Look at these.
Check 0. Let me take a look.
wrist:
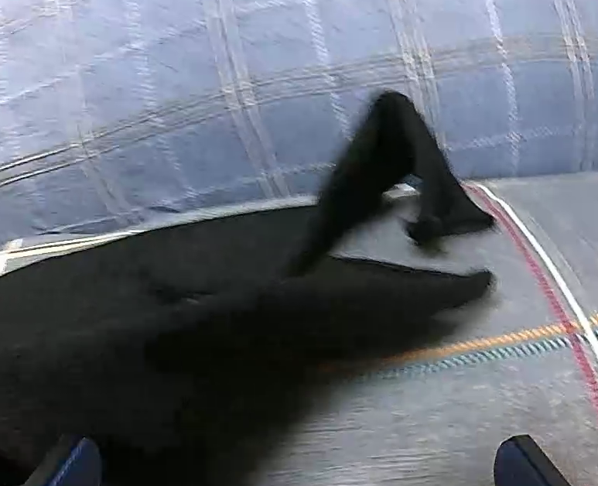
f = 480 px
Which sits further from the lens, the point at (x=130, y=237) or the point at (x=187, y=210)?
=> The point at (x=187, y=210).
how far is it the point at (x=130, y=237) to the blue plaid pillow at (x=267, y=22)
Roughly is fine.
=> 22 centimeters.
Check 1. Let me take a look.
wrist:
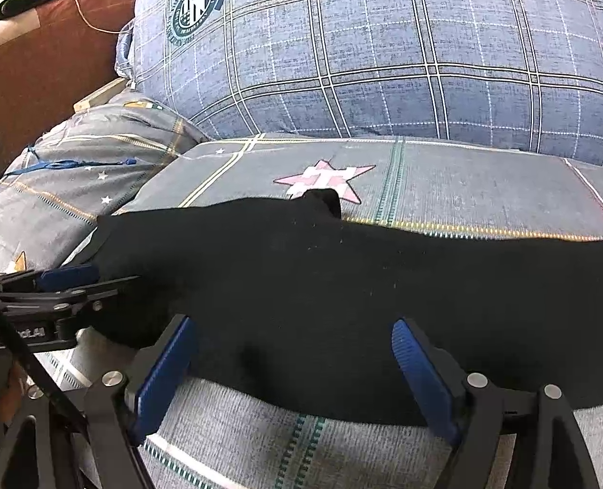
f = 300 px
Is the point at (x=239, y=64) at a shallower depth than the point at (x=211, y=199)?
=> No.
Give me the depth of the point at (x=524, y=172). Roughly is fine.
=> 25 centimeters.
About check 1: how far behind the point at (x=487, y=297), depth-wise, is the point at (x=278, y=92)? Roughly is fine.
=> 28 centimeters.
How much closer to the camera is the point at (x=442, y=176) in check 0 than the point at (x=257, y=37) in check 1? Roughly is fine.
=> 11 centimeters.
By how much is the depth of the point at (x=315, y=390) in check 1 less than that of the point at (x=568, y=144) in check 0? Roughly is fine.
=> 27 centimeters.
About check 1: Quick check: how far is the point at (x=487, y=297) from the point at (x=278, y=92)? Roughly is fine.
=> 42 centimeters.
